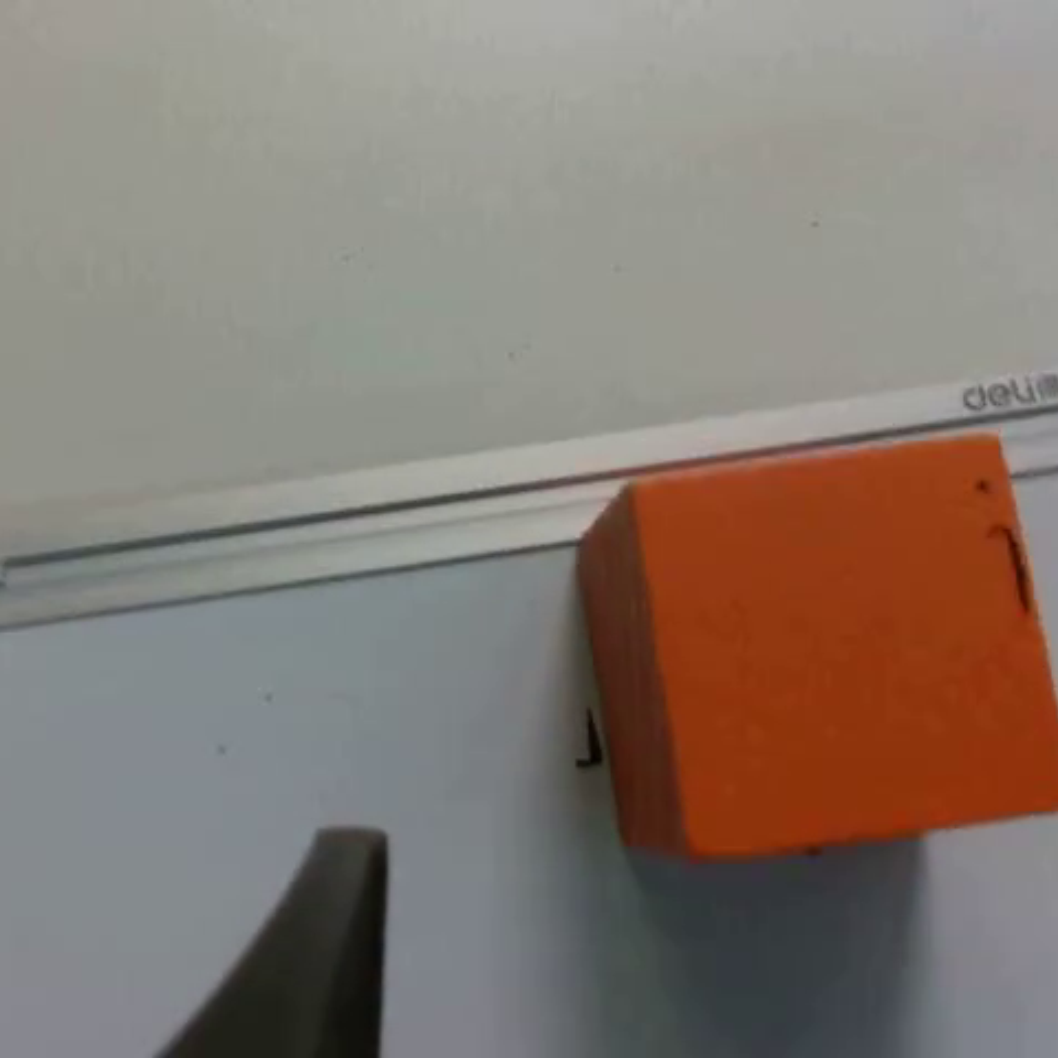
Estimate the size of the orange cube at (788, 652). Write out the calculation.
Actual span ≈ 6.5 cm
Edges: (598, 682), (1035, 615)
Span in pixels = √((1035 - 598)² + (682 - 615)²) = 442 px
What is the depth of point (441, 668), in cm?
22.3
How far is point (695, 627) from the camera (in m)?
0.171
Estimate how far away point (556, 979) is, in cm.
21.6
